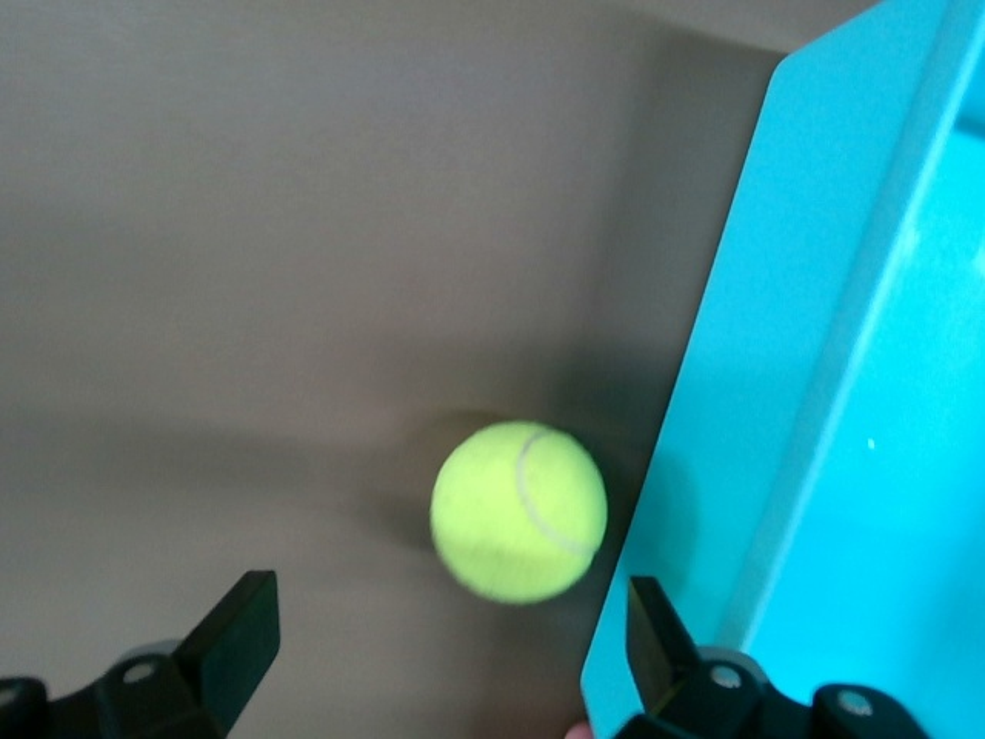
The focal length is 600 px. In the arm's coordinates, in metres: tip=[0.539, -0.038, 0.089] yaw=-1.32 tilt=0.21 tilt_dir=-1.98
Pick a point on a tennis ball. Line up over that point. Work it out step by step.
Tennis ball: at (520, 510)
Spot straight below the gripper: (437, 488)
Offset right in the picture: about 0.028 m
Offset up in the picture: about -0.003 m
Picture right, in the arm's axes = (cos(yaw), sin(yaw)) = (cos(-1.32), sin(-1.32)) = (0.248, -0.969)
Picture up, in the arm's axes = (-sin(yaw), cos(yaw)) = (0.969, 0.248)
Move = offset right * picture right + offset up * picture up = 0.028 * (0.248, -0.969) + (-0.003) * (0.969, 0.248) = (0.004, -0.028) m
Goal = tip + move = (0.539, -0.038) + (0.004, -0.028) = (0.543, -0.066) m
Length of the move = sqrt(0.004^2 + (-0.028)^2) = 0.028 m
Already lined up (within 0.02 m)? 0.028 >= 0.02, so no
